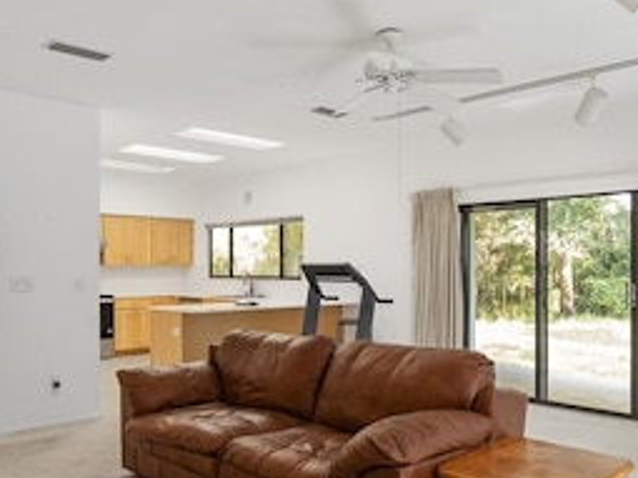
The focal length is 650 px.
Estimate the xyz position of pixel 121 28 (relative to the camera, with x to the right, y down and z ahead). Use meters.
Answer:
(-1.10, -1.17, 3.73)

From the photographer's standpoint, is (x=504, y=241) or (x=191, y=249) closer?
(x=504, y=241)

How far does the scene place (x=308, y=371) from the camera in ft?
12.0

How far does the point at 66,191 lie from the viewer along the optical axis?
17.4 feet

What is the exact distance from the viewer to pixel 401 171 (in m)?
7.00

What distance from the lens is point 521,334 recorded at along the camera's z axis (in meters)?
6.19

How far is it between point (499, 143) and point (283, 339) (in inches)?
130

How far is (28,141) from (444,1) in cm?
346

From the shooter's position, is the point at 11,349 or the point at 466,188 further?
the point at 466,188

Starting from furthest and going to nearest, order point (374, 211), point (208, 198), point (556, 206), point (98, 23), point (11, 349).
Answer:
point (208, 198)
point (374, 211)
point (556, 206)
point (11, 349)
point (98, 23)

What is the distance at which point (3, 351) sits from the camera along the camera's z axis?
4939 mm

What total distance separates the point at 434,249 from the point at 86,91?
11.7 feet

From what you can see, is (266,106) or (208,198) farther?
(208,198)

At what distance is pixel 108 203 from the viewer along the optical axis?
9.30 meters

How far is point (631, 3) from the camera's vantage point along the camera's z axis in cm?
243

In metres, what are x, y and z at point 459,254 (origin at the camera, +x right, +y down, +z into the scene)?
(1.41, 0.16, 6.43)

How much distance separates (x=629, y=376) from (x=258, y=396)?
3416mm

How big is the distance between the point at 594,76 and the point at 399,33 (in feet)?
5.27

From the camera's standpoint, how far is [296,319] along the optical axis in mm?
7550

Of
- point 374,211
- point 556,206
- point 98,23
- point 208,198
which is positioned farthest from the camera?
point 208,198

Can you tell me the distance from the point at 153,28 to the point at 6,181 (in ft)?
6.85

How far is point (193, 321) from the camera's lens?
22.1ft

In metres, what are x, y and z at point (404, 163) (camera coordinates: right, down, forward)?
(0.92, -0.79, 6.97)
